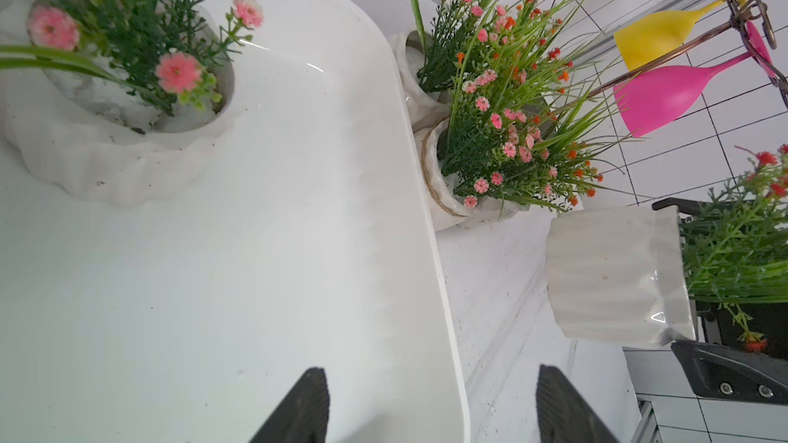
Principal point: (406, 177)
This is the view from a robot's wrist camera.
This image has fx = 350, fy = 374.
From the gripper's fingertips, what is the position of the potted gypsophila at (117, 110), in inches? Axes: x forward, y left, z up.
(2.2, 5.2, 3.1)
